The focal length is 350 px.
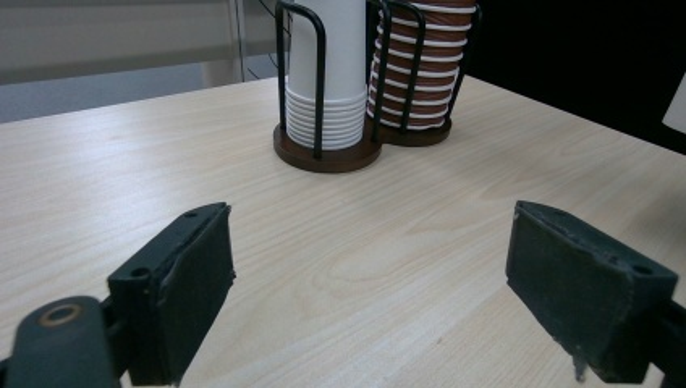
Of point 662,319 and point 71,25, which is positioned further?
point 71,25

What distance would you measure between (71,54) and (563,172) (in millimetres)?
1508

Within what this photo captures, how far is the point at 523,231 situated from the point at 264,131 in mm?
314

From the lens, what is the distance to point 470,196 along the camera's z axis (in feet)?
0.983

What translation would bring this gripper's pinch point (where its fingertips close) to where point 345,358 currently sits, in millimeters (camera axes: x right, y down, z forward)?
(-8, 76, 64)

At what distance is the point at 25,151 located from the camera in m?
0.303

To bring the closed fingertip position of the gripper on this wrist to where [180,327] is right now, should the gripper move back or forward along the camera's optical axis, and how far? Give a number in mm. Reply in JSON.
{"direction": "back", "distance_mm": 44}

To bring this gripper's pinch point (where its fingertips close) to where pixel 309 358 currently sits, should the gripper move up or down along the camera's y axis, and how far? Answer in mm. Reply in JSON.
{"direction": "down", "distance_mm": 75}

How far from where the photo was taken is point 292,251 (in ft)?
0.766

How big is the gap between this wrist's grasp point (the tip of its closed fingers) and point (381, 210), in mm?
162

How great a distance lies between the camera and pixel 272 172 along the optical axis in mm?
307

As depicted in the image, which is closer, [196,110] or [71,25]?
[196,110]

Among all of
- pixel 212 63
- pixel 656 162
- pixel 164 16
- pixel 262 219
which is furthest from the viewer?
pixel 212 63

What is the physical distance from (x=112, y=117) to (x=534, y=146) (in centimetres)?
45.4

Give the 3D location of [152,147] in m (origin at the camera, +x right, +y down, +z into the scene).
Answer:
(-0.176, -0.043, 0.324)

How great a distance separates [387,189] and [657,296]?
0.783 feet

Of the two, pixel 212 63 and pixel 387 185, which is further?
pixel 212 63

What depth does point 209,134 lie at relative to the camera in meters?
0.351

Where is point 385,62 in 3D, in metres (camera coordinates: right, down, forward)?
(0.036, -0.111, 0.295)

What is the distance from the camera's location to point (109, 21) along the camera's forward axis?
1215 millimetres

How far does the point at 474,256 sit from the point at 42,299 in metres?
0.261

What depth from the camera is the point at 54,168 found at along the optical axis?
287mm

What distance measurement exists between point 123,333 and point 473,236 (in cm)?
23.9

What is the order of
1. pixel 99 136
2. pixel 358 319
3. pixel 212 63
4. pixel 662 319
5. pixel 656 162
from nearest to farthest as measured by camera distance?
1. pixel 662 319
2. pixel 358 319
3. pixel 99 136
4. pixel 656 162
5. pixel 212 63

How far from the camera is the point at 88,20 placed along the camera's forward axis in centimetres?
117.8

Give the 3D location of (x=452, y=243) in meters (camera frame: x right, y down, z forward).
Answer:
(0.078, 0.035, 0.252)

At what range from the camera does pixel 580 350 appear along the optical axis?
7.2 centimetres
